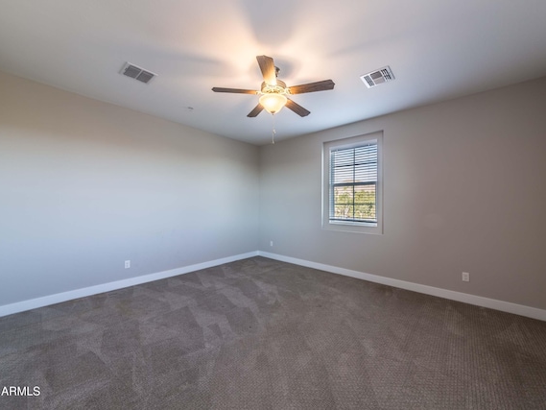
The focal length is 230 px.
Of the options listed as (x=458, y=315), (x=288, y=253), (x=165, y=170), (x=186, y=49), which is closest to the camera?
(x=186, y=49)

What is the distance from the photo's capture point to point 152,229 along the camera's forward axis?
13.0 feet

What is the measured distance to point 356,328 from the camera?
2412mm

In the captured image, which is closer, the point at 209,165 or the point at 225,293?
the point at 225,293

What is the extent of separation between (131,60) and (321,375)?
3.39 m

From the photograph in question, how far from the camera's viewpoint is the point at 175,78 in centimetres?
273

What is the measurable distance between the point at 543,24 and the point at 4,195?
552 cm

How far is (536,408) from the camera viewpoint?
1450mm

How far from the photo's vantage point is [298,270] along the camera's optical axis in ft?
14.8

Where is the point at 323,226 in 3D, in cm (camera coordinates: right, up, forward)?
(101, -42, 456)

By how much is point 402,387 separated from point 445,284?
2.11 metres

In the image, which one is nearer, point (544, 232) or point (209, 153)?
point (544, 232)

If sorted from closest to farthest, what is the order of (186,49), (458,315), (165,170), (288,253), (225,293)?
(186,49) → (458,315) → (225,293) → (165,170) → (288,253)

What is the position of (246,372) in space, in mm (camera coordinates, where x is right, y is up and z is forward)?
(-204, -1295, 1806)

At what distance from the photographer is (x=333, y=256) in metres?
4.36

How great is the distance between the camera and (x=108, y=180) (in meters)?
3.50

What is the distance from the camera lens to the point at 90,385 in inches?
66.8

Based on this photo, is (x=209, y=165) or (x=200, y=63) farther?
(x=209, y=165)

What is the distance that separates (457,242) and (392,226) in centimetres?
83

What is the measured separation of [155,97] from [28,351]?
3050 mm

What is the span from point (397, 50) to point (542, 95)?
6.25 ft

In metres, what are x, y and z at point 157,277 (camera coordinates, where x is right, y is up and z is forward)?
(-1.95, -1.22, 4.00)

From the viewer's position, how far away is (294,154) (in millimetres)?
5014
